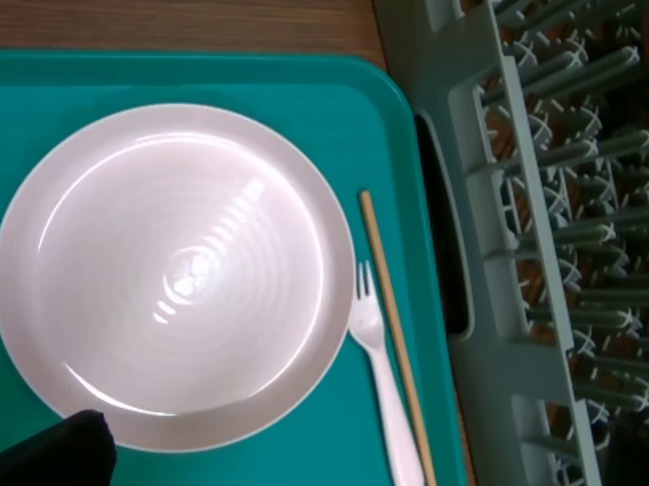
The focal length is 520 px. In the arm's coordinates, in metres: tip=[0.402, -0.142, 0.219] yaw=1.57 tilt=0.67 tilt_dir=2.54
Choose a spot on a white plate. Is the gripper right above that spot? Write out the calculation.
White plate: at (176, 262)
Going straight down, the gripper lands at: (202, 341)
Gap right in the image ≈ -0.015 m
Gap up in the image ≈ 0.043 m
Image right, in the arm's axes = (cos(yaw), sin(yaw)) = (cos(1.57), sin(1.57)) = (0.001, 1.000)
Image up, in the arm's axes = (-sin(yaw), cos(yaw)) = (-1.000, 0.001)
Move = gap right · image right + gap up · image up = -0.015 · (0.001, 1.000) + 0.043 · (-1.000, 0.001) = (-0.043, -0.015) m
Goal = tip + move = (0.402, -0.142) + (-0.043, -0.015) = (0.359, -0.157) m
Length of the move = √((-0.043)² + (-0.015)²) = 0.046 m
Lined up (within 0.02 m)? 0.046 ≥ 0.02, so no
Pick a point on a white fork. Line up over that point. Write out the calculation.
White fork: at (365, 315)
Going straight down, the gripper lands at: (202, 341)
Gap right in the image ≈ 0.099 m
Gap up in the image ≈ 0.013 m
Image right, in the arm's axes = (cos(yaw), sin(yaw)) = (cos(1.57), sin(1.57)) = (0.001, 1.000)
Image up, in the arm's axes = (-sin(yaw), cos(yaw)) = (-1.000, 0.001)
Move = gap right · image right + gap up · image up = 0.099 · (0.001, 1.000) + 0.013 · (-1.000, 0.001) = (-0.013, 0.099) m
Goal = tip + move = (0.402, -0.142) + (-0.013, 0.099) = (0.389, -0.043) m
Length of the move = √((-0.013)² + 0.099²) = 0.100 m
Lined up already (within 0.02 m)? 0.100 ≥ 0.02, so no
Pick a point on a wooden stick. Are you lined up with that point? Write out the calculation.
Wooden stick: at (365, 195)
Going straight down, the gripper lands at: (202, 341)
Gap right in the image ≈ 0.099 m
Gap up in the image ≈ 0.091 m
Image right, in the arm's axes = (cos(yaw), sin(yaw)) = (cos(1.57), sin(1.57)) = (0.001, 1.000)
Image up, in the arm's axes = (-sin(yaw), cos(yaw)) = (-1.000, 0.001)
Move = gap right · image right + gap up · image up = 0.099 · (0.001, 1.000) + 0.091 · (-1.000, 0.001) = (-0.091, 0.099) m
Goal = tip + move = (0.402, -0.142) + (-0.091, 0.099) = (0.311, -0.043) m
Length of the move = √((-0.091)² + 0.099²) = 0.134 m
Lined up (within 0.02 m)? 0.134 ≥ 0.02, so no
